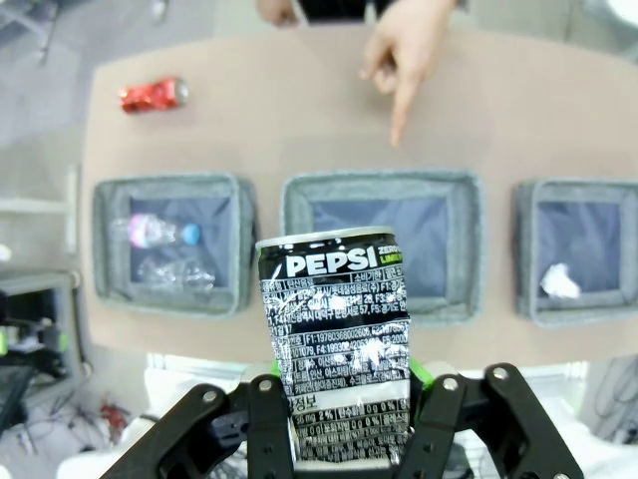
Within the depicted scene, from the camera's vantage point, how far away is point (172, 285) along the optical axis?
0.622 meters

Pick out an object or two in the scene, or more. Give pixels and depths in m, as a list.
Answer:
- black pepsi can (337, 343): 0.106 m
- table (298, 131): 0.582 m

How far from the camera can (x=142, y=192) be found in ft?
2.012

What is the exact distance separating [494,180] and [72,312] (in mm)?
1961

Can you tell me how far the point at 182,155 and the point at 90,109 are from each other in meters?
0.279

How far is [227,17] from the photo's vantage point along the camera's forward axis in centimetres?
151.2

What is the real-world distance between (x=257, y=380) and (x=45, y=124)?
2.434 metres

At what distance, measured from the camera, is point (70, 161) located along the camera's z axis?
5.487ft

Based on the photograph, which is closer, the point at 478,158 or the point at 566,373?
the point at 478,158

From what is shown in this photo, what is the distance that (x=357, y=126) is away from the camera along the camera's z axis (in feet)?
1.864

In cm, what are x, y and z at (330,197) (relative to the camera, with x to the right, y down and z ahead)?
(2.1, -8.1, 57.1)

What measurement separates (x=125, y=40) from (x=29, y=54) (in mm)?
1022

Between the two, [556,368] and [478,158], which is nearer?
[478,158]

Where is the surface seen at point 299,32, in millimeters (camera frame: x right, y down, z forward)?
(-31, -383, 569)

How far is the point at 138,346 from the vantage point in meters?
0.649

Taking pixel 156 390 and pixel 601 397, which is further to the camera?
pixel 601 397

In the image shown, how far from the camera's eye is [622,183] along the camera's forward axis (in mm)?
438

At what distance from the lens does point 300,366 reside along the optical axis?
106 mm
